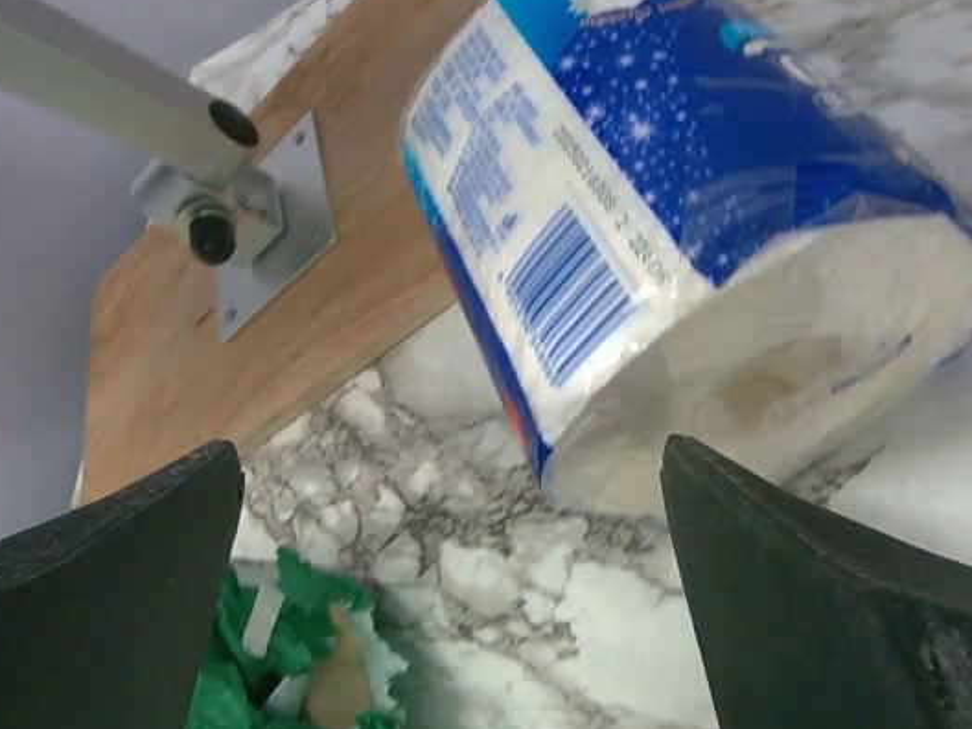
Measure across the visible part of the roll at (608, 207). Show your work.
Real size ≈ 14.2 cm
Opposite edges: (445, 50), (846, 435)
Size in pixels = sqrt((846 - 445)^2 + (435 - 50)^2) = 556 px
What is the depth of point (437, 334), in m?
0.313
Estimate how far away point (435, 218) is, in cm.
18.3
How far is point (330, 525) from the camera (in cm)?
32.4
